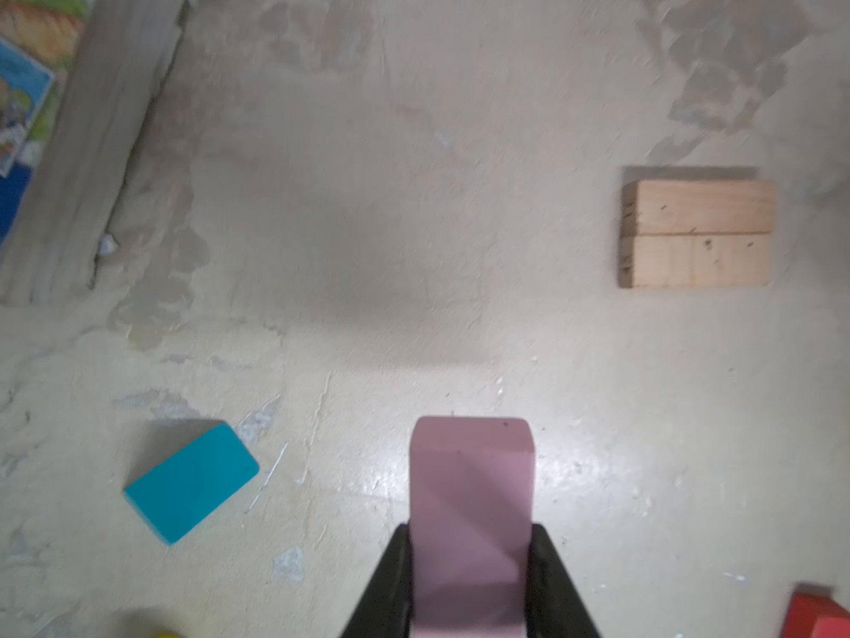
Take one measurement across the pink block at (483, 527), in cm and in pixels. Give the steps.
True span ≈ 2.9 cm
Endpoints: (409, 527), (531, 528)
Span in the image = √((531 - 409)² + (528 - 527)²) = 122 px
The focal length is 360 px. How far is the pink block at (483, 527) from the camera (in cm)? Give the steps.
Depth = focal length · true span / span in the image = 360 · 2.9 / 122 = 8.6 cm
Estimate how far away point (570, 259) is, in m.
0.19
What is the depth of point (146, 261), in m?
0.17
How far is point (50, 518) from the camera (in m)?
0.17
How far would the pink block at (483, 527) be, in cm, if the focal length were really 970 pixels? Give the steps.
Depth = focal length · true span / span in the image = 970 · 2.9 / 122 = 23.1 cm
